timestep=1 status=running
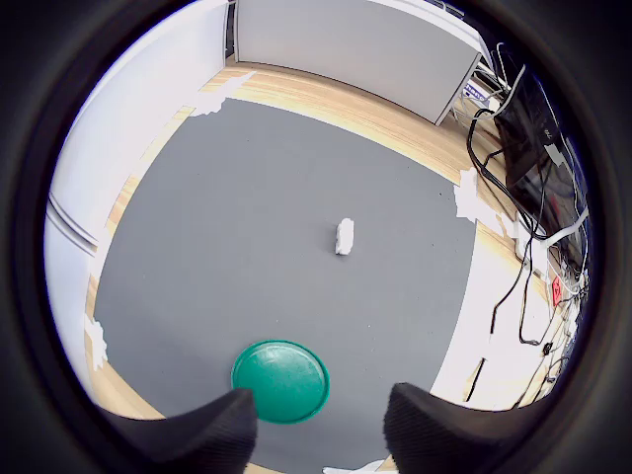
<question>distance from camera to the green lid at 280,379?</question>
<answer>211 mm</answer>
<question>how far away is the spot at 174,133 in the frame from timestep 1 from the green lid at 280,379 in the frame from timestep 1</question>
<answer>310 mm</answer>
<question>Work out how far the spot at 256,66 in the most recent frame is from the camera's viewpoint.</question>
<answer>333 mm</answer>
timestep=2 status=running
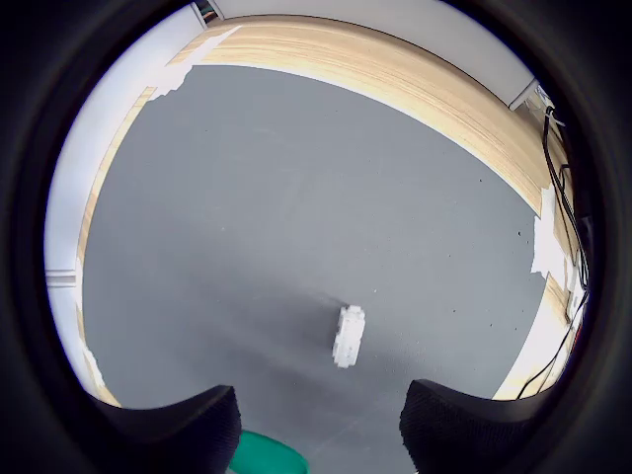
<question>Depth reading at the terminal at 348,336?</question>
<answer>122 mm</answer>
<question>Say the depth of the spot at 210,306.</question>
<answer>146 mm</answer>
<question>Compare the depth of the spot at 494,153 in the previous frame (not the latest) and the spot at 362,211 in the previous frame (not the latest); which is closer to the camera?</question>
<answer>the spot at 362,211 in the previous frame (not the latest)</answer>
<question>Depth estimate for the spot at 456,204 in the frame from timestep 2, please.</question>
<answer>141 mm</answer>
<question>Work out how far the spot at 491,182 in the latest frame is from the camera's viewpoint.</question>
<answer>140 mm</answer>
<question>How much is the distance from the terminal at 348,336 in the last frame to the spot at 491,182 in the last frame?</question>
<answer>130 mm</answer>
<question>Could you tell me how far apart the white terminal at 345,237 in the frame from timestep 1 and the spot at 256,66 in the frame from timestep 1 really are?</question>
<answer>316 mm</answer>
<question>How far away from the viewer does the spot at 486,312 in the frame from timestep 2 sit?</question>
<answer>134 mm</answer>
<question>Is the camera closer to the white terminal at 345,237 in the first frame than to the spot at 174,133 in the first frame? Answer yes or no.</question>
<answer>yes</answer>
